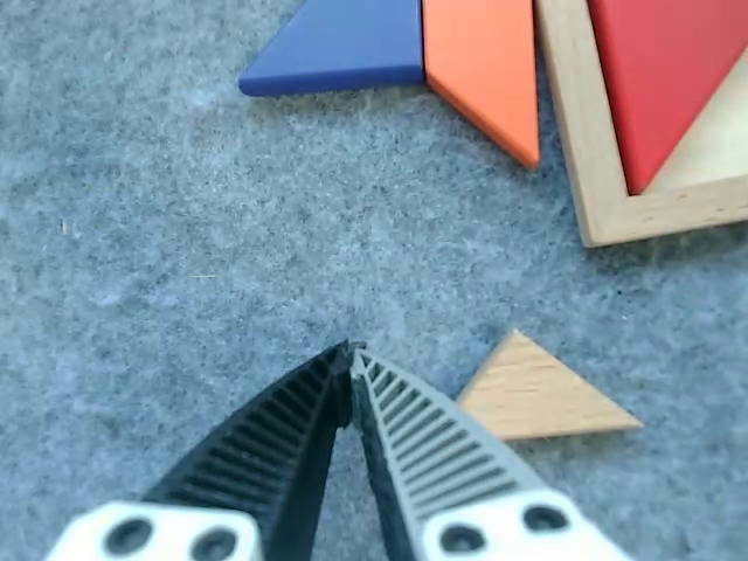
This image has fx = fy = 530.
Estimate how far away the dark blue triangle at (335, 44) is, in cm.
12.8
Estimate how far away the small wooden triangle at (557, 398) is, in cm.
11.1
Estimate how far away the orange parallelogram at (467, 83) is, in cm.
12.0
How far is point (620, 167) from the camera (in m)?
0.11
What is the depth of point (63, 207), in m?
0.14
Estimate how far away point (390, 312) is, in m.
0.13
